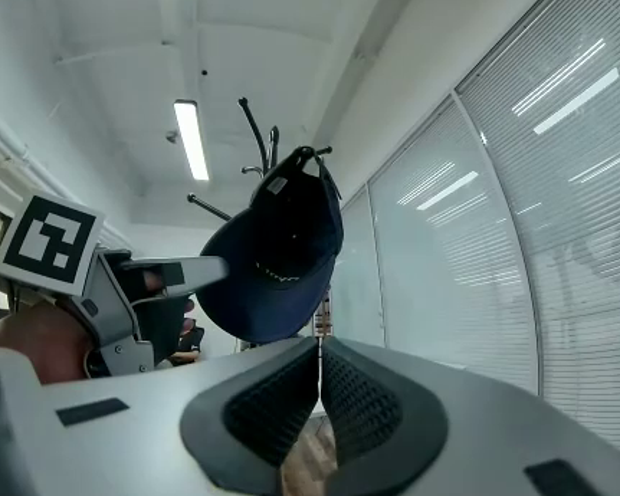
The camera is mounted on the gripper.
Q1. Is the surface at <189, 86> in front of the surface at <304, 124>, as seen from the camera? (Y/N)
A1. Y.

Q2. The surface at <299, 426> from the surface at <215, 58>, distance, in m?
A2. 2.55 m.

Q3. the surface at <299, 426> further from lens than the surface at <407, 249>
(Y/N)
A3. N.

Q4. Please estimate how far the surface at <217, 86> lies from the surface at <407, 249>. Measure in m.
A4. 2.41 m.

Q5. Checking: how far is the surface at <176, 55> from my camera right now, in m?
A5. 1.45 m.

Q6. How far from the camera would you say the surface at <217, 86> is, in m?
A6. 1.86 m.

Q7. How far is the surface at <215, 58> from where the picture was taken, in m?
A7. 1.56 m.

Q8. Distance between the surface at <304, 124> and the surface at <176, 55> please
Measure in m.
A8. 1.60 m.

